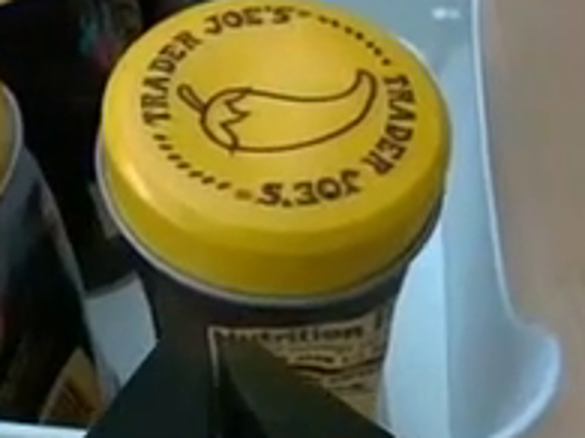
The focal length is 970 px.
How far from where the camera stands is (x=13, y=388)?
0.172 meters

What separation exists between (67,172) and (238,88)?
8.9 cm

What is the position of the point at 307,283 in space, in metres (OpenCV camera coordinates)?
(0.001, 0.008, 0.130)

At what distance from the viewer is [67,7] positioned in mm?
188

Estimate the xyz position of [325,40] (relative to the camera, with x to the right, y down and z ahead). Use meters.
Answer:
(0.004, -0.026, 0.144)

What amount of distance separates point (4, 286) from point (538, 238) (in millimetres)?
156

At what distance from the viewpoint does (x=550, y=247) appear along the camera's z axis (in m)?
0.267

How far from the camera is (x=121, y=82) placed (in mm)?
137

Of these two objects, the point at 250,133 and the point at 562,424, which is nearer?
the point at 250,133

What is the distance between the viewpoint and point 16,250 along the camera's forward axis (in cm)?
15.7

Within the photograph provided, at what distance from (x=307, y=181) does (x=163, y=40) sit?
3.2 centimetres

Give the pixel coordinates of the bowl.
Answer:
[448,58]

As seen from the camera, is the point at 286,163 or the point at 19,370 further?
the point at 19,370

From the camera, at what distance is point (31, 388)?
177 millimetres

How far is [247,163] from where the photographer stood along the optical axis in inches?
5.11

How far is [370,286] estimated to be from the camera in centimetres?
13.4

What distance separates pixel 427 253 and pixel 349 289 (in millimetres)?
130

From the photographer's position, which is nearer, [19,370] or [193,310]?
[193,310]
